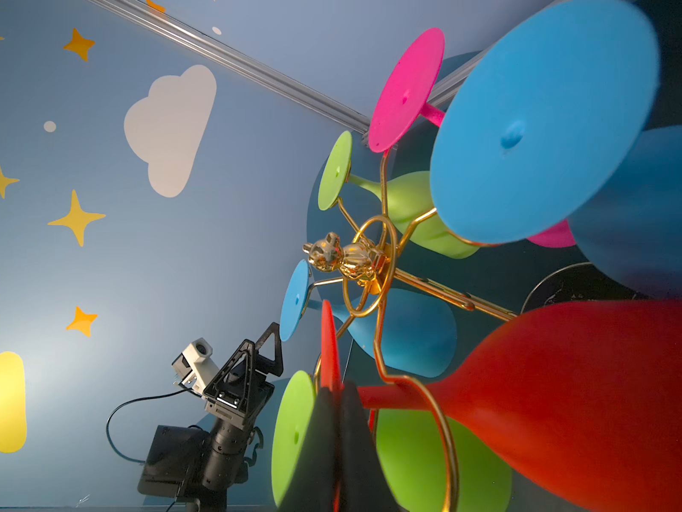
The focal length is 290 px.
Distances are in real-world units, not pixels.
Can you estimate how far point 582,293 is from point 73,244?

It comes to 888 millimeters.

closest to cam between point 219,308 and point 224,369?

That would be point 224,369.

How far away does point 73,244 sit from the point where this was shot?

I'd estimate 602 millimeters.

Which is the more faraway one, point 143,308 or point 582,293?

It would be point 143,308.

